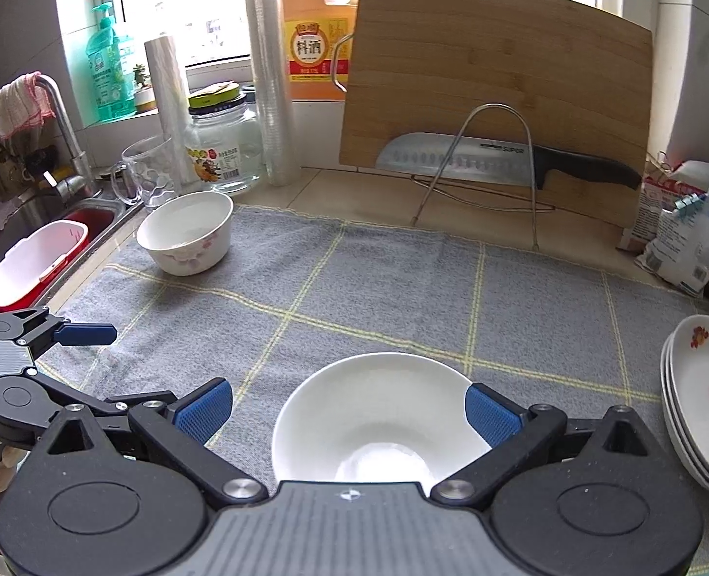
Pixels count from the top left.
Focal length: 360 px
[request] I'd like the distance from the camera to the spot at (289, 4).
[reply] Maybe 37.8 centimetres.
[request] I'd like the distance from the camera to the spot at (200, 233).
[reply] Maybe 39.6 centimetres.
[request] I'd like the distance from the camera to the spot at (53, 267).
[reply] Maybe 37.5 centimetres.
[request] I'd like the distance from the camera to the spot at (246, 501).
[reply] Maybe 5.1 centimetres.
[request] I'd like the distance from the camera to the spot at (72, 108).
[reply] Maybe 57.7 centimetres.
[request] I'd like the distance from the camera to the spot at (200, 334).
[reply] Maybe 29.6 centimetres.
